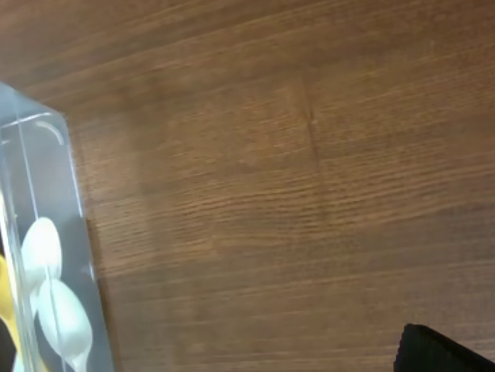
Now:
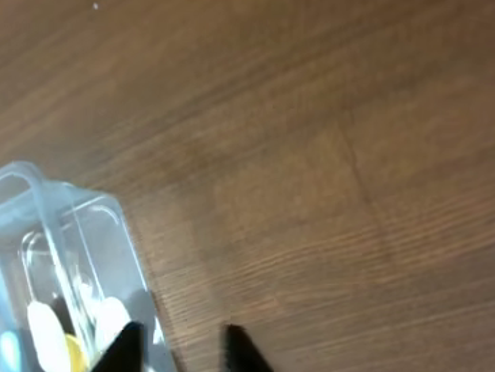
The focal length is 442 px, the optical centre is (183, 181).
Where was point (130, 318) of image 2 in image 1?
[60, 242]
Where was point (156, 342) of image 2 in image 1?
[84, 270]
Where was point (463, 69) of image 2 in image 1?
[429, 46]
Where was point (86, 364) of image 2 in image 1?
[9, 283]
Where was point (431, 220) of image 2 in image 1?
[371, 186]
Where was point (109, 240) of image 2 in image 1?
[49, 160]
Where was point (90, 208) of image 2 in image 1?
[35, 123]
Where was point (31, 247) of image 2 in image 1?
out of view
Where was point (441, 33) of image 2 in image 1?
[417, 6]
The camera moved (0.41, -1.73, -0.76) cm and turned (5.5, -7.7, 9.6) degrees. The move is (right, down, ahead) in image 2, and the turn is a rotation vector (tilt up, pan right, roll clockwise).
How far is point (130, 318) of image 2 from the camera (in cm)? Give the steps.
Same point in image 1: (60, 242)
Lens distortion: small
With the camera's turn undone = (60, 242) rotated by (-5.5, 7.7, -9.6) degrees = (135, 298)
Disparity in y = 298 - 318 = -20 px
Pixels from centre = 298 - 181 = 117 px
Depth = (focal length * move down - pixels from centre * move ahead) / disparity = (442 * (-1.73) - 117 * (-0.76)) / (-20) = (-764.66 - (-88.92)) / (-20) = -675.74 / (-20) = 33.8 cm
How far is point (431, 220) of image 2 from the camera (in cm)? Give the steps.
Same point in image 1: (371, 186)
Lens distortion: small
With the camera's turn undone = (371, 186) rotated by (-5.5, 7.7, -9.6) degrees = (448, 191)
Disparity in y = 191 - 220 = -29 px
Pixels from centre = 191 - 181 = 10 px
Depth = (focal length * move down - pixels from centre * move ahead) / disparity = (442 * (-1.73) - 10 * (-0.76)) / (-29) = (-764.66 - (-7.6)) / (-29) = -757.06 / (-29) = 26.1 cm
